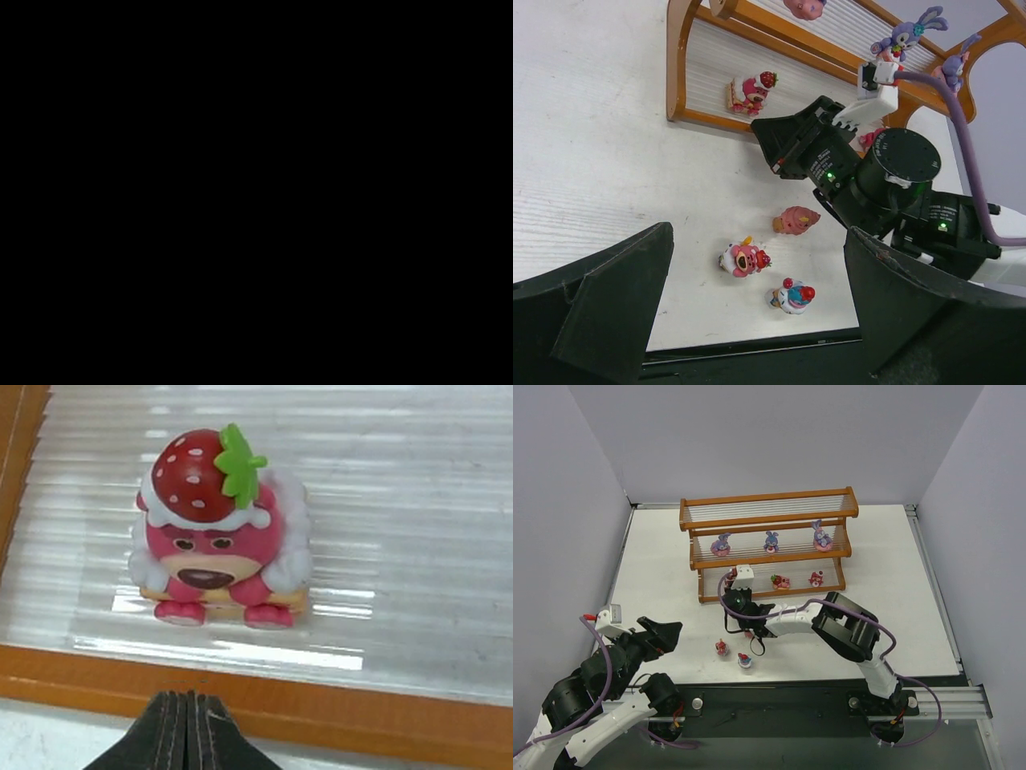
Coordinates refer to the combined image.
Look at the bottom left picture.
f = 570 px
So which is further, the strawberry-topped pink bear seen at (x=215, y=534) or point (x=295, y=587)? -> point (x=295, y=587)
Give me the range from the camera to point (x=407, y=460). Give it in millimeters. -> 207
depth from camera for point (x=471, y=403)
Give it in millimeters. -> 211
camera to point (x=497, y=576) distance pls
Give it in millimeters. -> 189
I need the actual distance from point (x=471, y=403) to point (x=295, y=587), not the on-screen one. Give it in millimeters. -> 102
